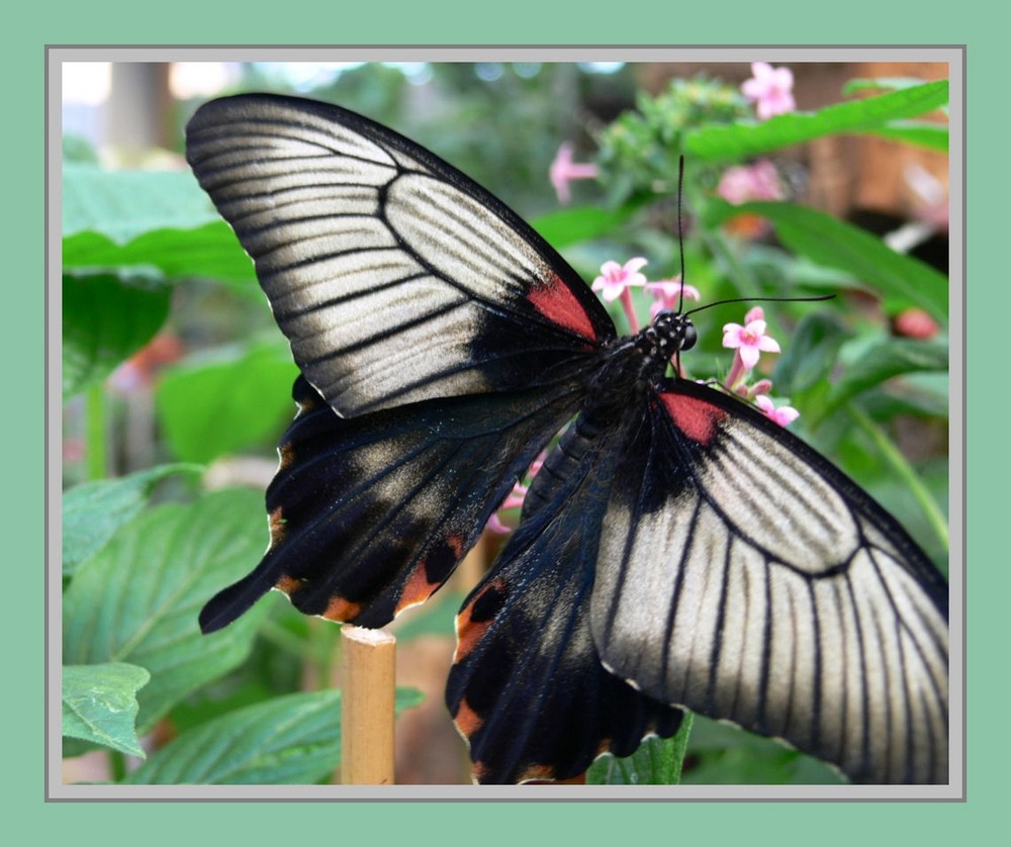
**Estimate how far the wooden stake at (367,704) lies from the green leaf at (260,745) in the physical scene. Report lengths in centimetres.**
5.1 cm

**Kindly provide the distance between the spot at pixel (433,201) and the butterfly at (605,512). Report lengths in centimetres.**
5.2 cm

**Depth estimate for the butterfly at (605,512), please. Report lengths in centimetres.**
24.2 cm

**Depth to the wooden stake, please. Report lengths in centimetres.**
24.0 cm

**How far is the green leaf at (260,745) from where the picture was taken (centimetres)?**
28.4 cm

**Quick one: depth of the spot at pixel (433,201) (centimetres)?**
24.7 cm

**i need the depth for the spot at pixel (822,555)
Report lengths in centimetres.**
22.4 cm

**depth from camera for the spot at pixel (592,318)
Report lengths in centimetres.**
25.3 cm

